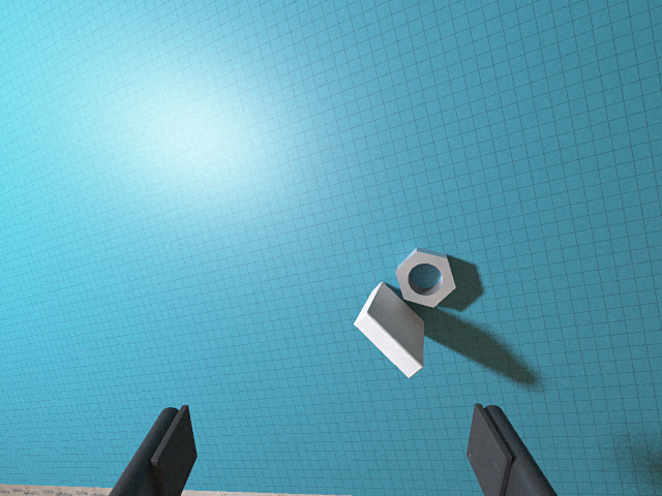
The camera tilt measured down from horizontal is 71°.
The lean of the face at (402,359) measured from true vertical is 89°.
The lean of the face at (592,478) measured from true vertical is 90°.
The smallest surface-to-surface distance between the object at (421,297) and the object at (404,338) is 7 millimeters.
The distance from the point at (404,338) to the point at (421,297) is 45 millimeters.
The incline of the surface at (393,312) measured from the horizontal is 90°.
